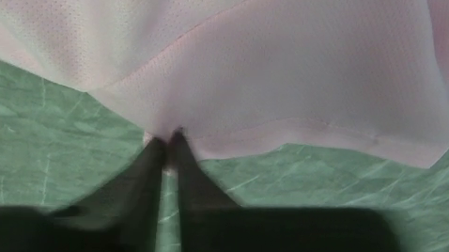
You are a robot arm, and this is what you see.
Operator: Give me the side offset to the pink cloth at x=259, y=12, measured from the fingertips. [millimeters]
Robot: 33 mm to the right
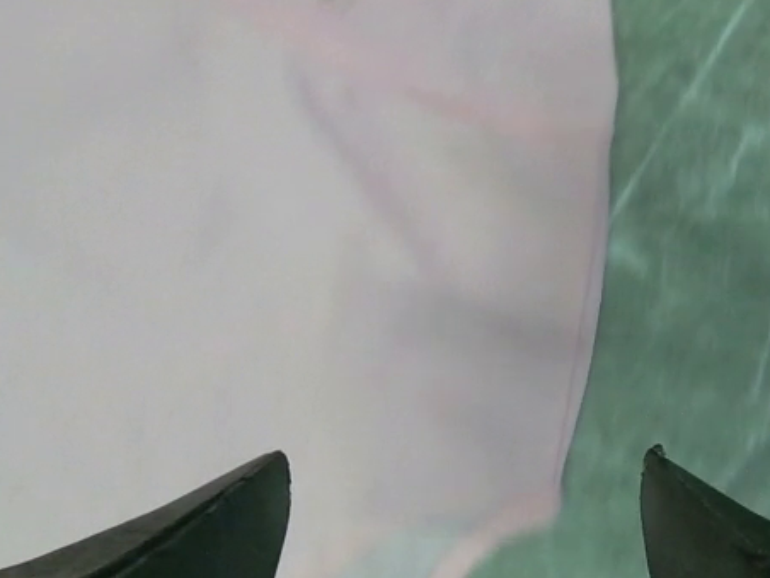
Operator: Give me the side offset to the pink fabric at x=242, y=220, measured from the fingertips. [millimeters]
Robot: 72 mm to the left
